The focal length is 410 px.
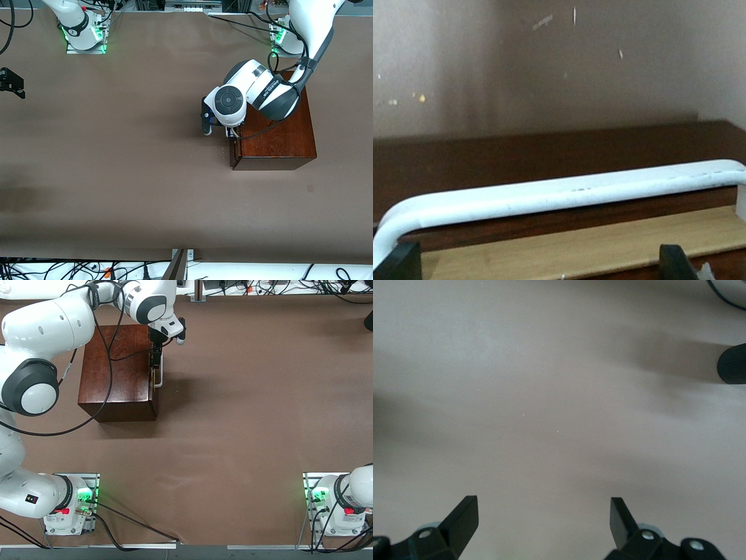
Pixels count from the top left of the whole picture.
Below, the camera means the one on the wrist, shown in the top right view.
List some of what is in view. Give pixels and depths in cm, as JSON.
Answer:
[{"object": "white bar handle", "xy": [574, 196], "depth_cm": 16.2}, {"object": "pale wood strip", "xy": [583, 253], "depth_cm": 17.2}]

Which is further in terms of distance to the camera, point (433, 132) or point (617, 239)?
point (433, 132)

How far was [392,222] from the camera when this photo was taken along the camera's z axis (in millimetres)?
152

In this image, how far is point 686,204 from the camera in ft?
0.686

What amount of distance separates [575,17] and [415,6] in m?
0.111

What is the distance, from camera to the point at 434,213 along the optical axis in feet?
0.502

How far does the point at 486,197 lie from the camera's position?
0.519 ft

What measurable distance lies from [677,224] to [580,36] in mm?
161

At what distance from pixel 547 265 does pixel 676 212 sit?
0.074m

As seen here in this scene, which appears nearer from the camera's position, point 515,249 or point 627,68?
point 515,249

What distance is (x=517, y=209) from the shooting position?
15.8 centimetres

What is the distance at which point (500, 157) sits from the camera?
0.269 meters

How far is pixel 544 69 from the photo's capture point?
29.9 centimetres

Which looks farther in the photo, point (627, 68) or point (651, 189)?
point (627, 68)

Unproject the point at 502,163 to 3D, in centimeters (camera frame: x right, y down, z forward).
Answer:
(-3.6, 1.4, 26.2)

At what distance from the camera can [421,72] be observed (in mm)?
280

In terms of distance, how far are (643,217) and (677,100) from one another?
16.4cm

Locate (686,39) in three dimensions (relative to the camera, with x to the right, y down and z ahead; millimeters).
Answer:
(102, -80, 317)
